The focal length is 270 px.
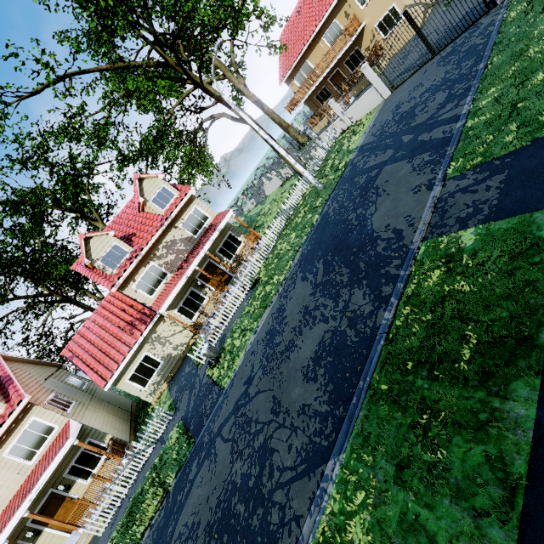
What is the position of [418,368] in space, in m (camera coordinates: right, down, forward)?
(2.78, 1.83, 5.16)

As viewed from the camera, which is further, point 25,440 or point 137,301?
point 137,301

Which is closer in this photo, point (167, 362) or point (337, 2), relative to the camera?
point (167, 362)

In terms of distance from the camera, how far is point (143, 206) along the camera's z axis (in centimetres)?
1853

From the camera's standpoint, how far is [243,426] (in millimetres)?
8727

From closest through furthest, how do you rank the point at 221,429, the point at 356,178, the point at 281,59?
the point at 221,429 → the point at 356,178 → the point at 281,59

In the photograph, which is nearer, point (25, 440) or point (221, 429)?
point (221, 429)

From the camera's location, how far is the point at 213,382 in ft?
41.3

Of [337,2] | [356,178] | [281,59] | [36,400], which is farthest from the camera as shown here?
[281,59]

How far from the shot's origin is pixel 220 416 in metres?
10.3

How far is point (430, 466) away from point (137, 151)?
144 feet

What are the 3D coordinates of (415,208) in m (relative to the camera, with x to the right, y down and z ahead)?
(4.38, -1.94, 8.32)

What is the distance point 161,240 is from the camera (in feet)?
59.4

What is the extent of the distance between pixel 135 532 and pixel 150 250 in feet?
45.1

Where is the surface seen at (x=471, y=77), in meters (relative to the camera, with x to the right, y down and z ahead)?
(7.63, -7.43, 10.41)

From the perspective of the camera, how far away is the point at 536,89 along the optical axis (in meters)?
6.89

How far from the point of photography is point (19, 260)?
26.3 meters

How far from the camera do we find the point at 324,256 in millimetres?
11367

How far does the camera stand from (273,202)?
2744cm

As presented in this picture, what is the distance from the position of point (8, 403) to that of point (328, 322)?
17.1 m

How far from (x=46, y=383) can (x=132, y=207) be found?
12951 mm

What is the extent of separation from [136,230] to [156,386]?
10383 mm

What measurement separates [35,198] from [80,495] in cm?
2278
